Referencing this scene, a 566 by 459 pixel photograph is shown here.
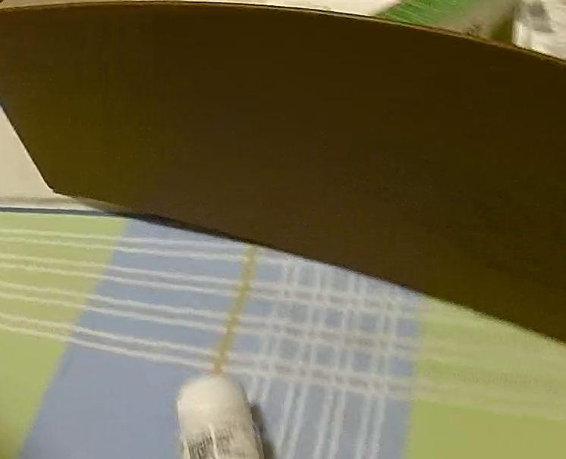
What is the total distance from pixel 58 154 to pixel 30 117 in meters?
0.024

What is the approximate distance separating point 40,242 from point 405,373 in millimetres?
190

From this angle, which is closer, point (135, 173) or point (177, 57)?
point (177, 57)

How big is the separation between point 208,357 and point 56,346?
70 millimetres

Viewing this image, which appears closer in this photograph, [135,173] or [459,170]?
[459,170]

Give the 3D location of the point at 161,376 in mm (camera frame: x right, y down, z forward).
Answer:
(-48, 58, 216)

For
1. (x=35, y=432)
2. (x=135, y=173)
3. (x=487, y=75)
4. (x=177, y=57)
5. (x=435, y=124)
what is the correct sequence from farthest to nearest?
1. (x=135, y=173)
2. (x=35, y=432)
3. (x=177, y=57)
4. (x=435, y=124)
5. (x=487, y=75)

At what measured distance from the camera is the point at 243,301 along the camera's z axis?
0.236m

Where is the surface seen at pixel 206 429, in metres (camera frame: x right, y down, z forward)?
(-0.024, 0.063, 0.171)

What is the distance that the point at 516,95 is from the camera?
140 millimetres

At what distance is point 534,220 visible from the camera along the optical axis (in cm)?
16.9

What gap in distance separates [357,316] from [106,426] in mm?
109

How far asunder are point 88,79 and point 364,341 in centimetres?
14.8

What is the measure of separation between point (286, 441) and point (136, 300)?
95 mm

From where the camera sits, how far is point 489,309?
21.4cm

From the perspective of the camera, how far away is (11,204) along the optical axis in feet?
0.979

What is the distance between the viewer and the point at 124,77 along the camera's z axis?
0.200 m

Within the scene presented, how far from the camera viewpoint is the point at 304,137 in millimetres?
188

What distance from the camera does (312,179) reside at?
203 mm

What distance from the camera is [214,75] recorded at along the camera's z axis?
7.16 inches

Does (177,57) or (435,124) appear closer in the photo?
(435,124)

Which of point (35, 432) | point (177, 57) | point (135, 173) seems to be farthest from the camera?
point (135, 173)

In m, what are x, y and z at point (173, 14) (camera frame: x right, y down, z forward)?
(-0.032, -0.068, 0.167)
